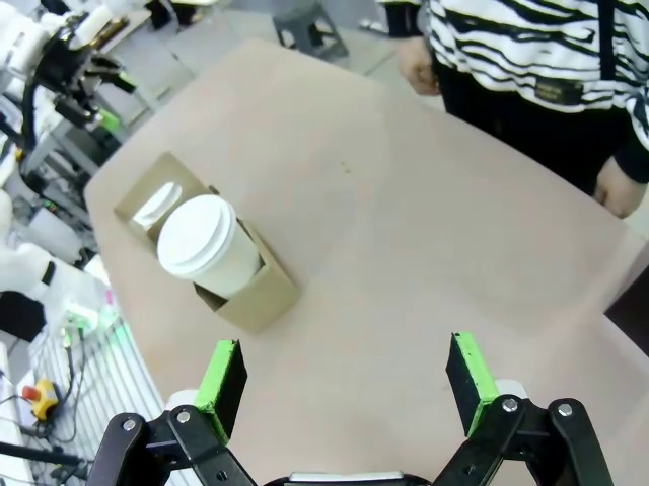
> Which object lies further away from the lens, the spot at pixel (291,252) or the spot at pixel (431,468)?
The spot at pixel (291,252).
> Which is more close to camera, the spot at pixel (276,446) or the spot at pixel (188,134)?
The spot at pixel (276,446).
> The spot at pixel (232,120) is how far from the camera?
27.7 in.
